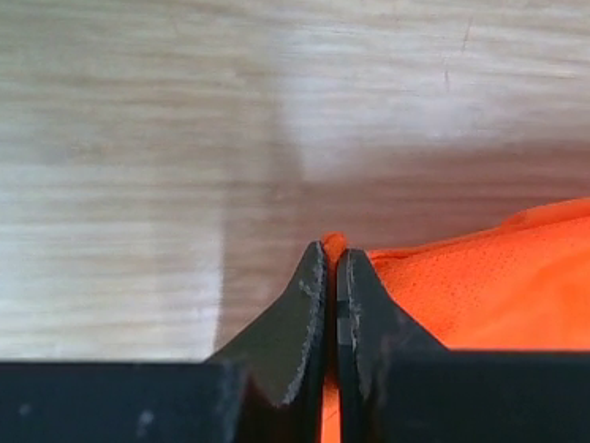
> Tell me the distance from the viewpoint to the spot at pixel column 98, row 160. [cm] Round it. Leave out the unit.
18
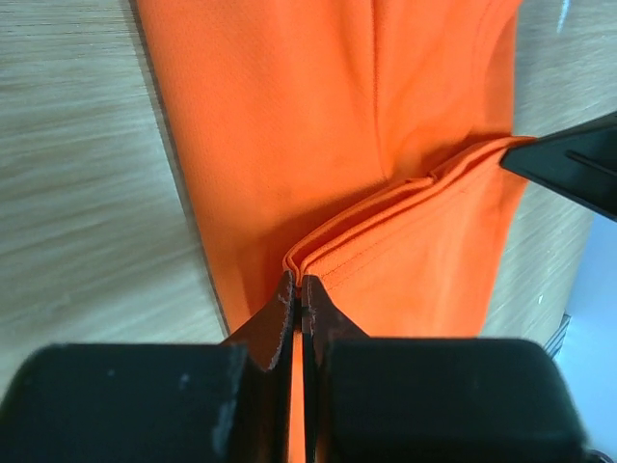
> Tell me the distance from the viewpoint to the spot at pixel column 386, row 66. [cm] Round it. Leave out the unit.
17
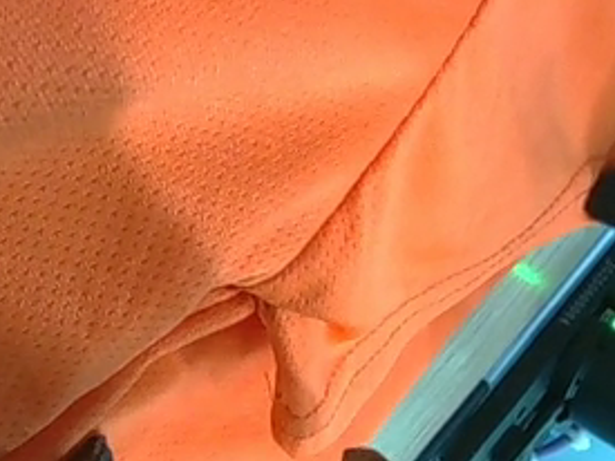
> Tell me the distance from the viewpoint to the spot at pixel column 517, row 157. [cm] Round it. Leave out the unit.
19
